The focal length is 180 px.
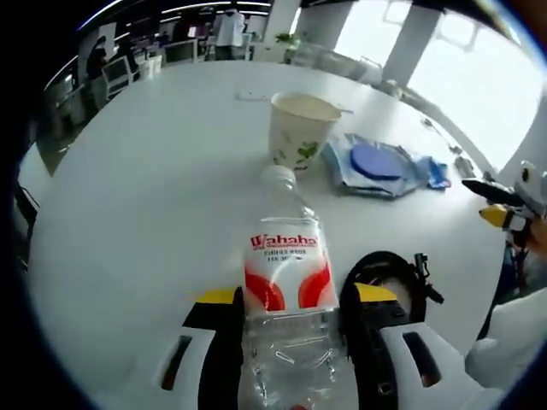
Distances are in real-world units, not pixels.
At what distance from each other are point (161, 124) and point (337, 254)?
1.066 ft

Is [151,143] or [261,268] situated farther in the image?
[151,143]

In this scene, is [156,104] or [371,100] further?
[371,100]

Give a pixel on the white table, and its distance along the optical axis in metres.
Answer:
[144, 187], 0.150 metres

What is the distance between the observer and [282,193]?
0.446 feet

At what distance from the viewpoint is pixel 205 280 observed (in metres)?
0.12

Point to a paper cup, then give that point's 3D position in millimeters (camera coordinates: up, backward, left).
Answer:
(300, 127), at (72, -145, -8)

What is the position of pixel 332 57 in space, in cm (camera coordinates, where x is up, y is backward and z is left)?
(177.3, -149.9, -47.0)

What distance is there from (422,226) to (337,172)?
155 millimetres

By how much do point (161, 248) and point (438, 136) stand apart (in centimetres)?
124.9

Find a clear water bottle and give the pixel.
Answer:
[286, 264]

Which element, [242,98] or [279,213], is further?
[242,98]

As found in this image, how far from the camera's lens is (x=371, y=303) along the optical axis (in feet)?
0.25

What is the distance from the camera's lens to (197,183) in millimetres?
170

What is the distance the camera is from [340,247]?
0.17 m

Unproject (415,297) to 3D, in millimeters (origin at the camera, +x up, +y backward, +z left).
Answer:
(-91, -141, -130)

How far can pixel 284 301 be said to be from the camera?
0.08 meters

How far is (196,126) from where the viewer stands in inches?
8.97

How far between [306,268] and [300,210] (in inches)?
1.65

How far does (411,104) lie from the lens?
1593 millimetres

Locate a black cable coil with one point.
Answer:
(388, 273)
